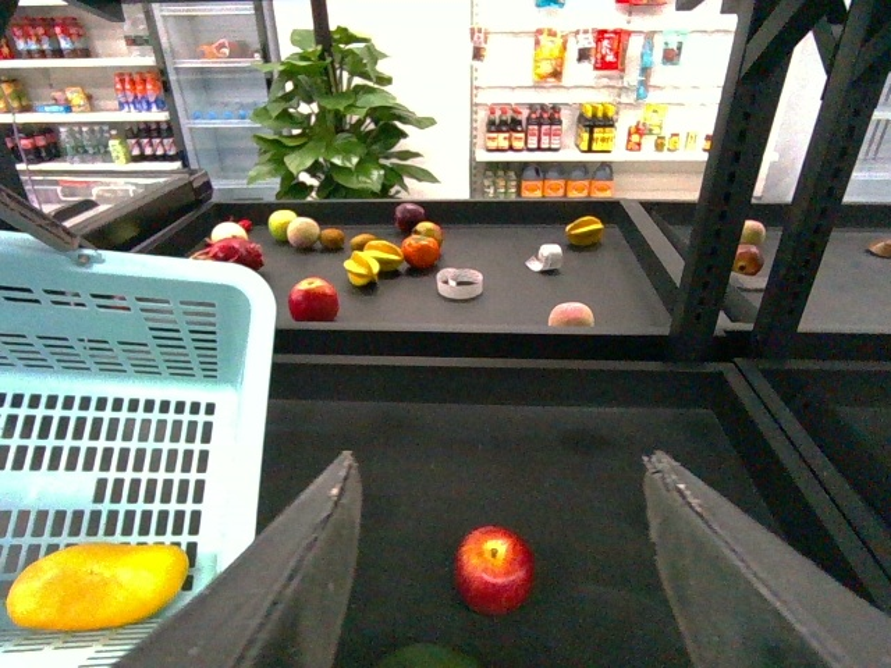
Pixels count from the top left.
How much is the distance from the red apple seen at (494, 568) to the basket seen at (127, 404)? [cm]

around 37.4cm

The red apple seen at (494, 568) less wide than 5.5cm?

no

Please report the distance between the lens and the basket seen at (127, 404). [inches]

around 19.8in

